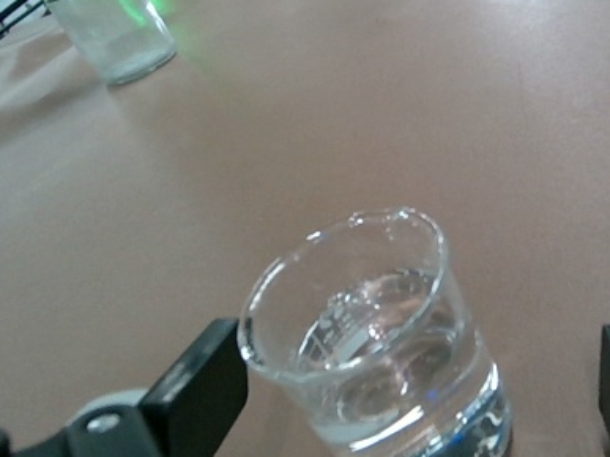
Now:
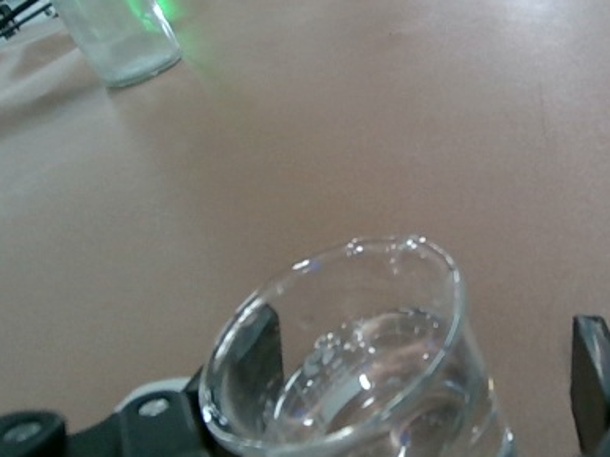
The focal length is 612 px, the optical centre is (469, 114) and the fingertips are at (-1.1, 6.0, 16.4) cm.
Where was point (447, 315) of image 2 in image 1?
[435, 271]
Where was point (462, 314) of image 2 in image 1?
[446, 268]
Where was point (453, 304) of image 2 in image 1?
[438, 261]
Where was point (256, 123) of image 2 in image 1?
[255, 113]
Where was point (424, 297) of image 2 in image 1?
[416, 258]
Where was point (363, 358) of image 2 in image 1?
[369, 313]
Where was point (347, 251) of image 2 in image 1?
[350, 223]
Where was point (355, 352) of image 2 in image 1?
[362, 308]
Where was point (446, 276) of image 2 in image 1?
[432, 239]
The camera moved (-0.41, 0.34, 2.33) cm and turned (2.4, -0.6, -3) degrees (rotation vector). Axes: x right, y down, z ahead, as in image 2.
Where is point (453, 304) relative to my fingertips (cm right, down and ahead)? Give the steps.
Same point in image 1: (438, 261)
Lens distortion: small, but the parallax is too slight for a reliable depth
Estimated depth ≈ 16.9 cm
Right of the camera = (x − centre x) × depth ÷ focal length = (453 − 469) × 16.9 ÷ 612 = -0.4 cm
Down from the camera = (y − centre y) × depth ÷ focal length = (304 − 114) × 16.9 ÷ 612 = 5.2 cm
Offset = (right, down, depth) − fingertips = (-0.4, 5.2, 16.9) − (-1.1, 6.0, 16.4) = (0.7, -0.8, 0.5) cm
Between the fingers? maybe
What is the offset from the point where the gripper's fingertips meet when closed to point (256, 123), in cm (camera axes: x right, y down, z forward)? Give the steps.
Same point in image 1: (255, 113)
Lens distortion: small
Corrected for the turn = (255, 113) rotated by (-2.4, 0.6, 3) degrees = (262, 128)
Parallax in x = 262 − 256 = 6 px, too small to triangulate
Estimated depth ≈ 36.0 cm
Right of the camera = (x − centre x) × depth ÷ focal length = (256 − 469) × 36.0 ÷ 612 = -12.5 cm
Down from the camera = (y − centre y) × depth ÷ focal length = (123 − 114) × 36.0 ÷ 612 = 0.5 cm
Offset = (right, down, depth) − fingertips = (-12.5, 0.5, 36.0) − (-1.1, 6.0, 16.4) = (-11.4, -5.5, 19.6) cm
Between the fingers? no
